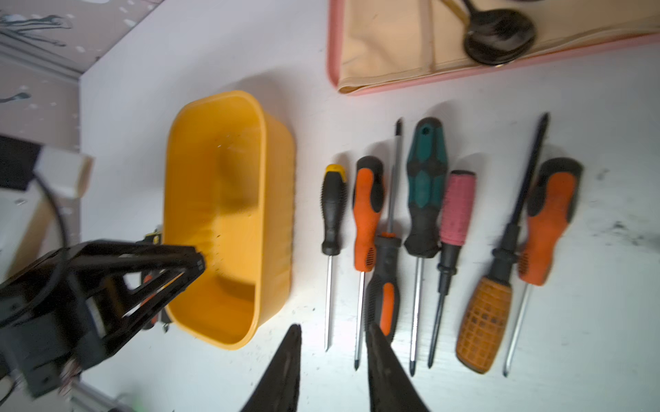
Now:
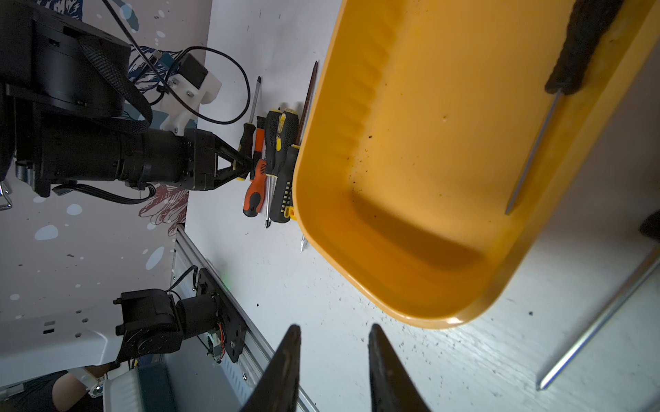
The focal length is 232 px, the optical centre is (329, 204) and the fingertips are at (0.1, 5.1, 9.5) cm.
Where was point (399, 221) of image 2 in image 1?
[247, 285]
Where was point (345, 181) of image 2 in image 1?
[210, 270]
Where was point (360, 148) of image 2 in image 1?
[214, 245]
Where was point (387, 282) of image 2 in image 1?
[233, 329]
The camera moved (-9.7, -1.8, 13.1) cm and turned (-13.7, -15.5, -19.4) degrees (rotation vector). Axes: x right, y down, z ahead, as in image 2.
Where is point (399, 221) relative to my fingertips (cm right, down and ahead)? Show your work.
In image 1: (247, 285)
Lens distortion: small
Corrected for the turn = (247, 285) rotated by (13.7, 15.5, 19.4) degrees = (303, 206)
Disparity in x = 303 - 399 = -96 px
Pixels from centre = 303 - 329 = -26 px
Depth = (focal length * move right - pixels from centre * move ahead) / disparity = (232 * (-9.7) - (-26) * 13.1) / (-96) = (-2250.4 - (-340.6)) / (-96) = -1909.8 / (-96) = 19.9 cm
Right of the camera = (x - centre x) * depth / focal length = (399 - 329) * 19.9 / 232 = 6.0 cm
Down from the camera = (y - centre y) * depth / focal length = (221 - 204) * 19.9 / 232 = 1.5 cm
From the fingertips = (right, down, depth) - fingertips = (6.0, 1.5, 19.9) - (0.1, 5.1, 9.5) = (5.9, -3.6, 10.4) cm
Would closing now pinch that exact spot? no
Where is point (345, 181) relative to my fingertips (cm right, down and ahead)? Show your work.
In image 1: (210, 270)
Lens distortion: small
Corrected for the turn = (210, 270) rotated by (13.7, 15.5, 19.4) degrees = (278, 182)
Disparity in x = 278 - 345 = -67 px
Pixels from centre = 278 - 329 = -51 px
Depth = (focal length * move right - pixels from centre * move ahead) / disparity = (232 * (-9.7) - (-51) * 13.1) / (-67) = (-2250.4 - (-668.1)) / (-67) = -1582.3 / (-67) = 23.6 cm
Right of the camera = (x - centre x) * depth / focal length = (345 - 329) * 23.6 / 232 = 1.6 cm
Down from the camera = (y - centre y) * depth / focal length = (181 - 204) * 23.6 / 232 = -2.3 cm
From the fingertips = (right, down, depth) - fingertips = (1.6, -2.3, 23.6) - (0.1, 5.1, 9.5) = (1.5, -7.4, 14.1) cm
Would closing now pinch that exact spot? no
